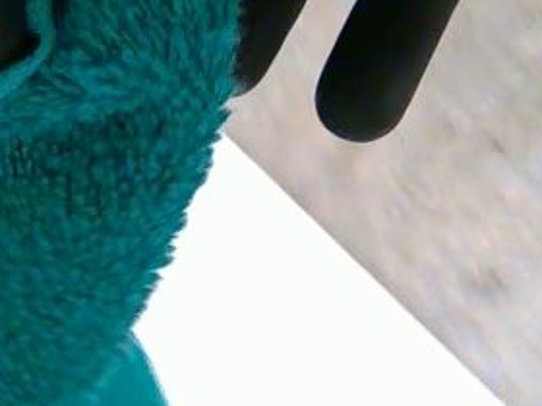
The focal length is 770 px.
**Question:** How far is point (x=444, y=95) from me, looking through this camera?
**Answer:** roughly 71 centimeters

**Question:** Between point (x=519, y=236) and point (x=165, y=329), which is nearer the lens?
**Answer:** point (x=165, y=329)

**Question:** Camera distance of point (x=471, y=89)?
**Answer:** roughly 70 centimeters

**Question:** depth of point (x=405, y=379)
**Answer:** roughly 64 centimeters

